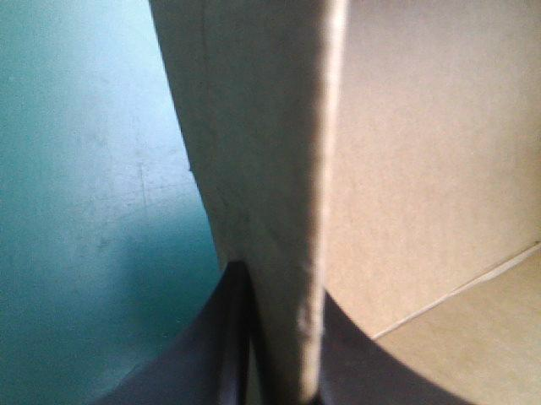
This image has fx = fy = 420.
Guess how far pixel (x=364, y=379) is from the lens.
about 6.4 centimetres

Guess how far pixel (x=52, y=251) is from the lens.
about 29.6 centimetres

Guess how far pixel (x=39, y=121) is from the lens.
about 31.3 centimetres

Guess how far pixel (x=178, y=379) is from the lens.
about 6.4 centimetres

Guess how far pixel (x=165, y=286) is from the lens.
about 31.7 centimetres

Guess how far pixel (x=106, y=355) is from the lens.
about 29.2 centimetres

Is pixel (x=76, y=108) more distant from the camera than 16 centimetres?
yes

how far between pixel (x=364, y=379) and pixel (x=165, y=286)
about 27.4 centimetres

